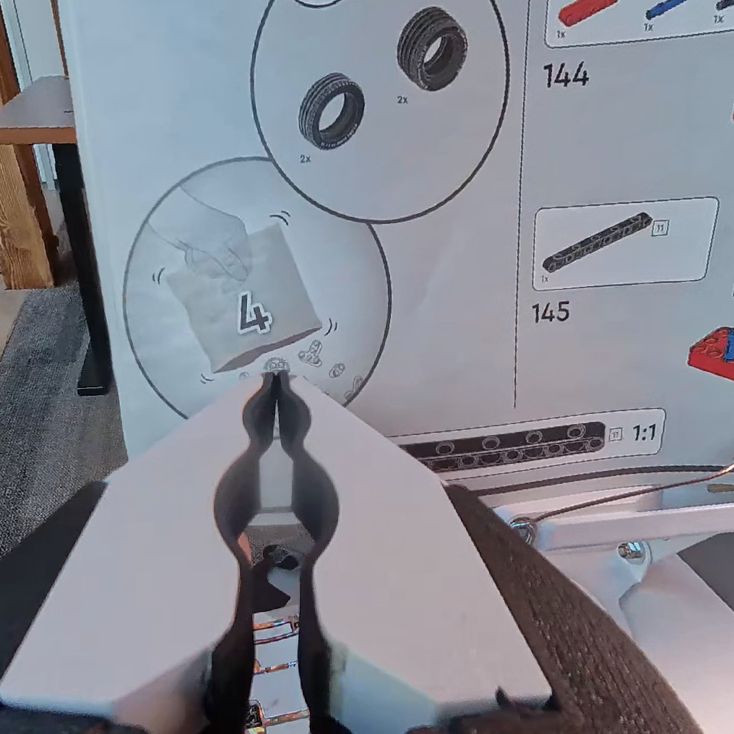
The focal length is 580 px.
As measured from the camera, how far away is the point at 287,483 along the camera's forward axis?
0.614 ft

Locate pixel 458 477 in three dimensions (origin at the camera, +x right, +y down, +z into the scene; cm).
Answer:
(2.9, 4.0, 20.0)

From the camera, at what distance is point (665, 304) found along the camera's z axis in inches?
8.14

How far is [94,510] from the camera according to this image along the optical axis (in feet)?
0.272

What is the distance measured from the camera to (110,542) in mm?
77

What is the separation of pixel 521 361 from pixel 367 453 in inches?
4.33

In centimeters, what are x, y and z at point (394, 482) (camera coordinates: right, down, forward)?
(0.4, 2.1, 9.7)

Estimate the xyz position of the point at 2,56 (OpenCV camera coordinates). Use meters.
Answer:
(-1.197, -0.985, 1.863)

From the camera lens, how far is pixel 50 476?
4.352 feet

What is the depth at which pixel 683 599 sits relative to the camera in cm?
38.3

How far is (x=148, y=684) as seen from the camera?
0.192ft

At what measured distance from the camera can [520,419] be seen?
0.203m

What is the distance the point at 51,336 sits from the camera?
73.53 inches
